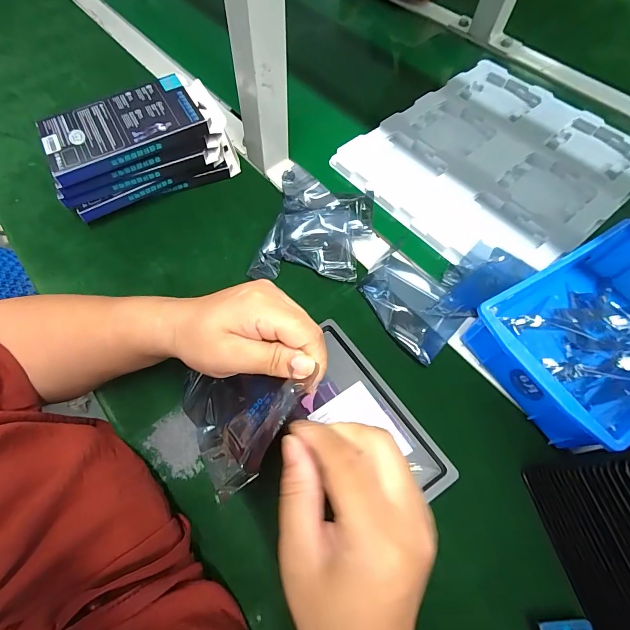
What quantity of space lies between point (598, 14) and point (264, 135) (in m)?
0.66

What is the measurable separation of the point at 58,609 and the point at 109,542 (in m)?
0.04

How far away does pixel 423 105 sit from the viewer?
51.2 centimetres

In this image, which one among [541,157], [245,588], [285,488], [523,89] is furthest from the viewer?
[523,89]

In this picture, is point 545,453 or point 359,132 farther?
point 359,132

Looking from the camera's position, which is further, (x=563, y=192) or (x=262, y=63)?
(x=563, y=192)

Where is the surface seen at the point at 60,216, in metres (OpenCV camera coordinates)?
(-0.314, -0.122, 0.404)

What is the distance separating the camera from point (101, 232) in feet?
1.32

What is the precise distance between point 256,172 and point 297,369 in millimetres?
330

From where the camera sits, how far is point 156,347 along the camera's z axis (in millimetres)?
236

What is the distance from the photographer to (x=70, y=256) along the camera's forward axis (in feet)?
1.26

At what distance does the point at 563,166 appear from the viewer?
18.81 inches

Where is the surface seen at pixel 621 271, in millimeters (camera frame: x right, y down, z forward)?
(304, -46, 392)

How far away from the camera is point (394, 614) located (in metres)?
0.15

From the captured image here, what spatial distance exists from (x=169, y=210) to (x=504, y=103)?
1.607 ft

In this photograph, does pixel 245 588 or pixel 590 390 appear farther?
pixel 590 390

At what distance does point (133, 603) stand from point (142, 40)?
2.633 feet

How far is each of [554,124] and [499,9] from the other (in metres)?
0.23

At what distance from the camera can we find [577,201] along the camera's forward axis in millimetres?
448

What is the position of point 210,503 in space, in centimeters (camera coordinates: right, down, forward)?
(-8.8, 15.3, 28.9)

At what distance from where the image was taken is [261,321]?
20.9 centimetres

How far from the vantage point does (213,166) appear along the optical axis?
1.390 ft

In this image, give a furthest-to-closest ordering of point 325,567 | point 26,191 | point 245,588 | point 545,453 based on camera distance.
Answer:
1. point 26,191
2. point 545,453
3. point 245,588
4. point 325,567
